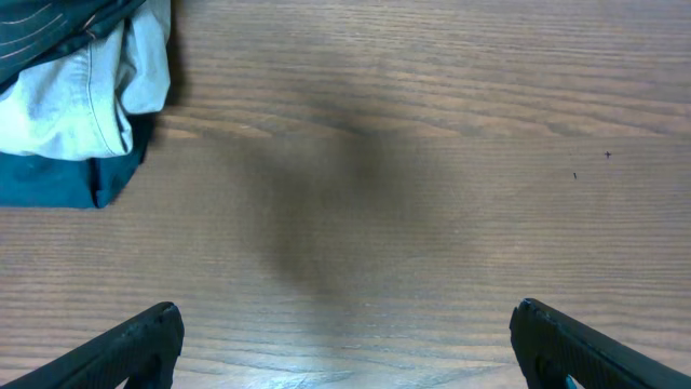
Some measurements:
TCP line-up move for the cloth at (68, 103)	left 7.1 inches, up 1.0 inches
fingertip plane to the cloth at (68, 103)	6.2 inches
